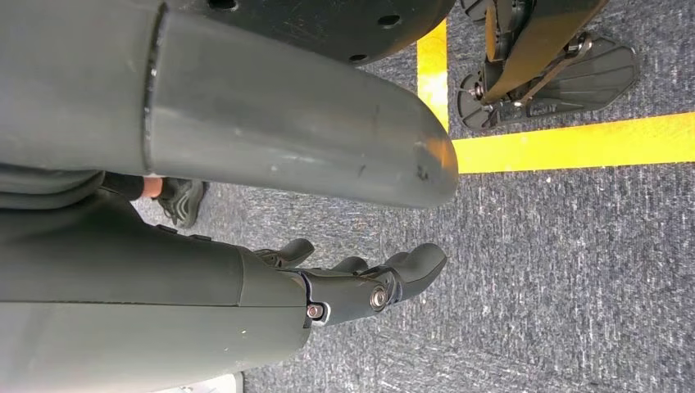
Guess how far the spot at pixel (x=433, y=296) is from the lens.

0.64 m

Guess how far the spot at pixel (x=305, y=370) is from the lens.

0.85 m

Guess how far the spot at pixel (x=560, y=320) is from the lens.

0.52 m

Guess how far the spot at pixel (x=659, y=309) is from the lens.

0.45 m

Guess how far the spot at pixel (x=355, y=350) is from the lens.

0.75 m

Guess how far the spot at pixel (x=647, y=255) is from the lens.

0.45 m

